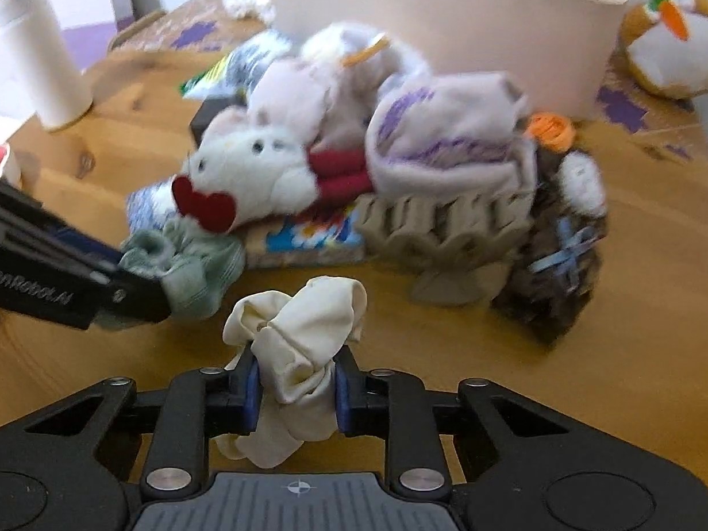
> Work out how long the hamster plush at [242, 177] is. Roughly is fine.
3 inches.
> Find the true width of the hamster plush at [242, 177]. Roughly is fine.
2 inches.
